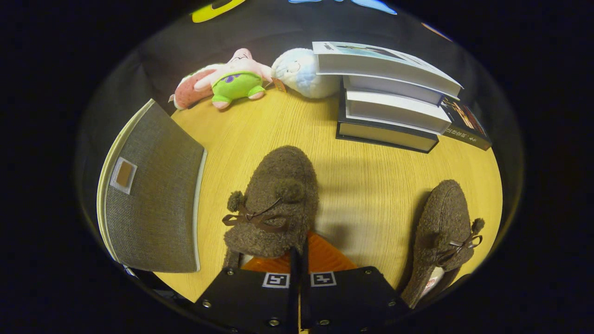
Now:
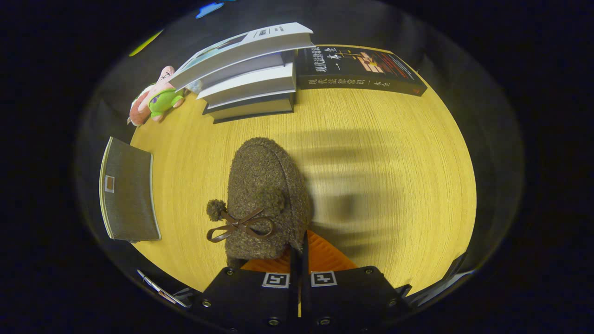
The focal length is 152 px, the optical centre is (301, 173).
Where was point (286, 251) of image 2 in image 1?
on the gripper
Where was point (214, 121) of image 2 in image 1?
[337, 135]
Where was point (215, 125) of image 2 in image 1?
[339, 141]
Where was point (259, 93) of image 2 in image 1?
[411, 125]
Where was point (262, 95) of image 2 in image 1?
[413, 127]
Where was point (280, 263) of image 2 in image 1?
on the gripper
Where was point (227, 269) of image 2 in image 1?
on the gripper
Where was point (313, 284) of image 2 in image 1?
on the gripper
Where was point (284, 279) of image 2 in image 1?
on the gripper
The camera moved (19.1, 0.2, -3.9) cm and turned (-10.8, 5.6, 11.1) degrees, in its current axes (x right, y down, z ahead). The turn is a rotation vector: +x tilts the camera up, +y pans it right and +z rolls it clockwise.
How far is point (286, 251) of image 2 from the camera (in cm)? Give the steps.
In image 1: it moves with the camera, so can't triangulate
Depth ≈ 10.0 cm
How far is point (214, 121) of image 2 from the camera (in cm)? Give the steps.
In image 1: (337, 135)
Lens distortion: too large to triangulate
Depth ≈ 25.4 cm
